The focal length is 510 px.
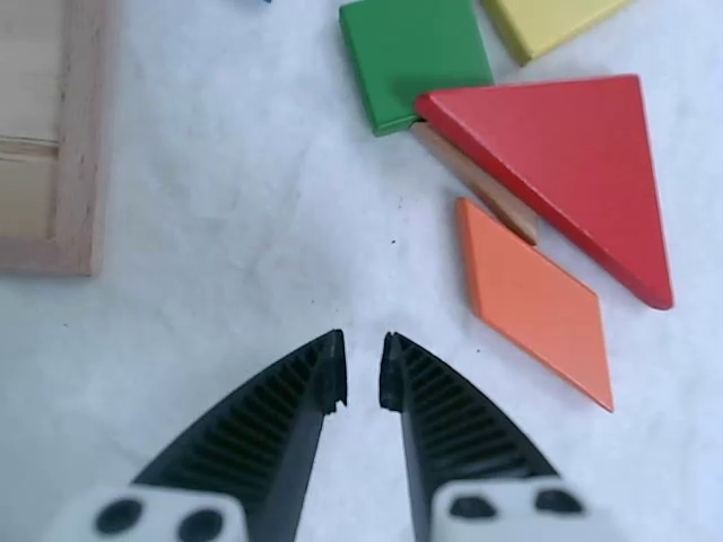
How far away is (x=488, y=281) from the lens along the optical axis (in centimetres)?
14.1

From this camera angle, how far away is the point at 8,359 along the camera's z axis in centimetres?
14.1

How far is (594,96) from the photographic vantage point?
13.9cm

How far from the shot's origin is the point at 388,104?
0.137m

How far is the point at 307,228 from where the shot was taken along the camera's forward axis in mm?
146

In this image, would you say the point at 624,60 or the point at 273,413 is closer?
the point at 273,413

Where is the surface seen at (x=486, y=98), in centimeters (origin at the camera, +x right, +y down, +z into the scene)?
(2.9, -4.4, 13.0)

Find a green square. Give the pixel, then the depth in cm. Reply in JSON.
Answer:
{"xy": [415, 57], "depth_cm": 13.7}

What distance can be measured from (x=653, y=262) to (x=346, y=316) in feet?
0.289

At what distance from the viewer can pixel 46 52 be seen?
13.8 centimetres

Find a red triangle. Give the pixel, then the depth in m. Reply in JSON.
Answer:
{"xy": [564, 157], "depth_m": 0.137}

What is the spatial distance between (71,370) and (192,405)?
0.113ft

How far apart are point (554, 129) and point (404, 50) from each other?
4.5cm

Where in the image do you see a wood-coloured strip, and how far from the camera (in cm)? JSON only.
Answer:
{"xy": [475, 186], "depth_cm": 14.4}

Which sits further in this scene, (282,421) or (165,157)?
(165,157)

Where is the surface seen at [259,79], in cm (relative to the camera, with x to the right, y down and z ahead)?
(-3.2, -5.4, 14.3)

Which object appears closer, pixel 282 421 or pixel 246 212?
pixel 282 421

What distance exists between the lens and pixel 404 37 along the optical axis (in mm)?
137

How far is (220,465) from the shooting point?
8.6 cm

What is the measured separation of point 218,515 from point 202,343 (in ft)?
0.257
